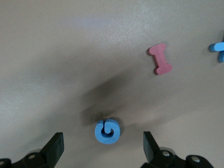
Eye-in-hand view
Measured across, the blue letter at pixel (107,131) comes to 0.03 meters.
